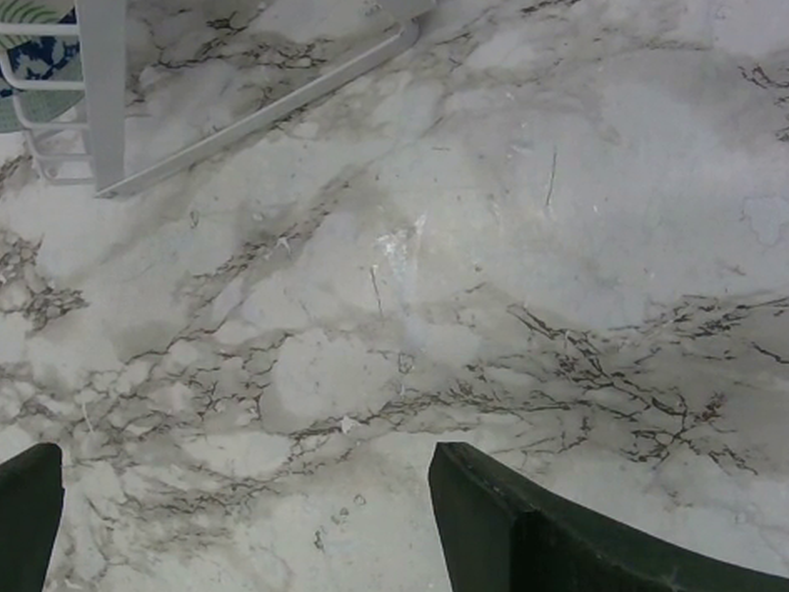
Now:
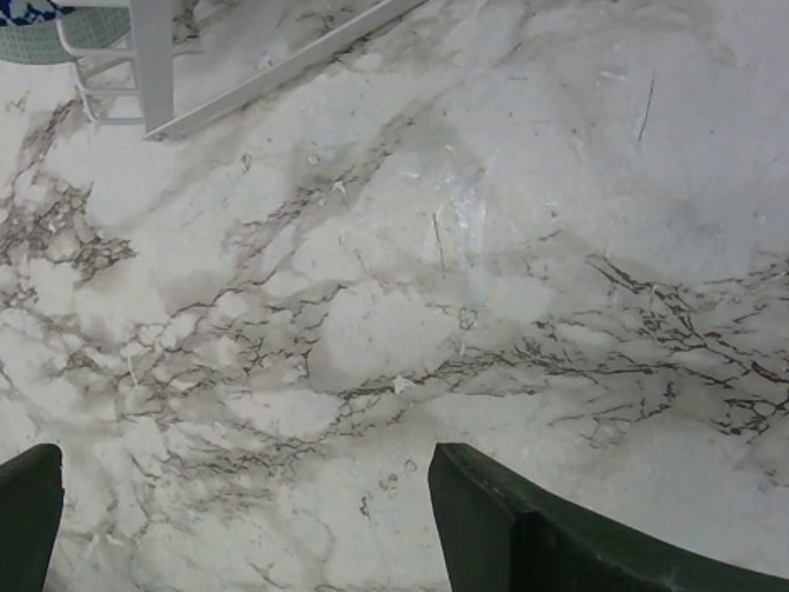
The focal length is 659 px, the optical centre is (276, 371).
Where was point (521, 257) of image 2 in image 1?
[451, 307]
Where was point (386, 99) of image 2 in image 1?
[323, 163]
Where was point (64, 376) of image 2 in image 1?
[17, 423]
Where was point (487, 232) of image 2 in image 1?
[420, 285]
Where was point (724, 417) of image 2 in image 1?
[632, 447]
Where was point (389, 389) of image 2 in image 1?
[337, 429]
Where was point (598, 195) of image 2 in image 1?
[514, 253]
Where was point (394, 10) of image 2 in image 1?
[329, 85]
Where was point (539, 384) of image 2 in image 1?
[472, 421]
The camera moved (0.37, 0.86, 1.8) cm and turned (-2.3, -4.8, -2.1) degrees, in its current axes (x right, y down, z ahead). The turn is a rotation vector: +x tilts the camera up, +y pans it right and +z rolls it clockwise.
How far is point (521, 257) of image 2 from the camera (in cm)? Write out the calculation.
Match in image 1: (451, 307)
Lens distortion: small
Without the rotation = (451, 307) rotated by (2.3, 4.8, 2.1) degrees = (515, 286)
Disparity in y = 286 − 257 = 29 px
Pixels from centre = 286 − 371 = -85 px
Depth = (focal length × move down − pixels from centre × move ahead) ÷ disparity = (659 × 0.86 − (-85) × 1.8) ÷ 29 = (566.74 − (-153)) ÷ 29 = 719.74 ÷ 29 = 24.8 cm
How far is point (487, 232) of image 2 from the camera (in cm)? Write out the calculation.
Match in image 1: (420, 285)
Lens distortion: small
Without the rotation = (420, 285) rotated by (2.3, 4.8, 2.1) degrees = (484, 262)
Disparity in y = 262 − 232 = 30 px
Pixels from centre = 262 − 371 = -109 px
Depth = (focal length × move down − pixels from centre × move ahead) ÷ disparity = (659 × 0.86 − (-109) × 1.8) ÷ 30 = (566.74 − (-196.2)) ÷ 30 = 762.94 ÷ 30 = 25.4 cm
